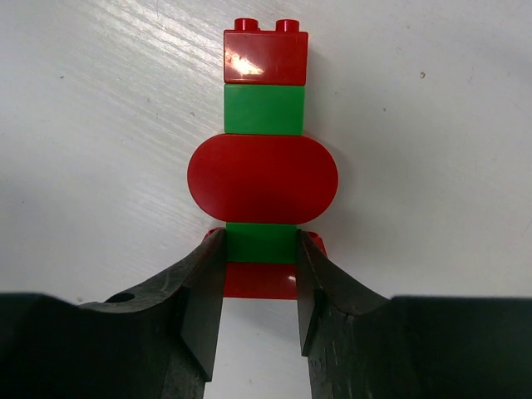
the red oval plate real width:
37 mm.
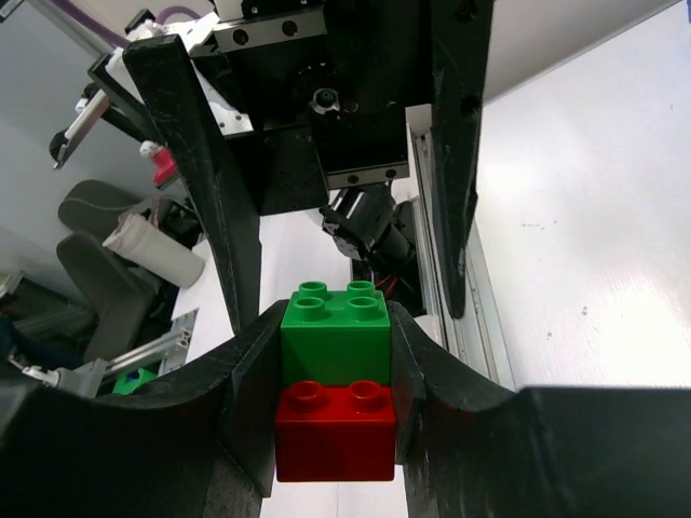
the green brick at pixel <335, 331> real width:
30 mm.
